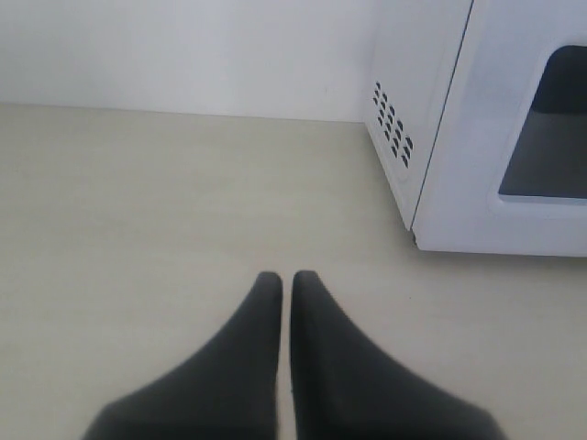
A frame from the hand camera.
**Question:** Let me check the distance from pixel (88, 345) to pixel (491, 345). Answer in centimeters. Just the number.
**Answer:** 29.1

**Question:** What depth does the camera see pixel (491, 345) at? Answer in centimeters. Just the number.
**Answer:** 34.0

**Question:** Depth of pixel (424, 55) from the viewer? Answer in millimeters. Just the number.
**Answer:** 408

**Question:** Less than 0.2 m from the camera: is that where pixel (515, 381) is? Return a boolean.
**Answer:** false

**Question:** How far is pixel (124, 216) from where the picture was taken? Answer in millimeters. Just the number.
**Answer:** 442

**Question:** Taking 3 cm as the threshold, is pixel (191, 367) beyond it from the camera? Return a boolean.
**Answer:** true

